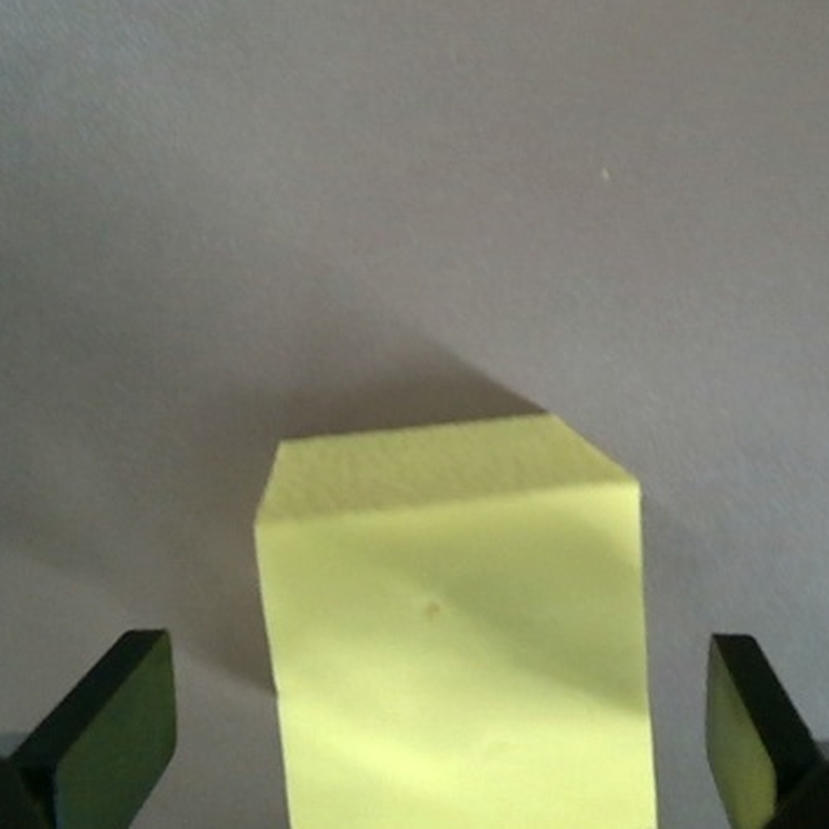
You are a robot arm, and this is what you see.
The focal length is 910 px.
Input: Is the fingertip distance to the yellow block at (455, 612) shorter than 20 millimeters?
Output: No.
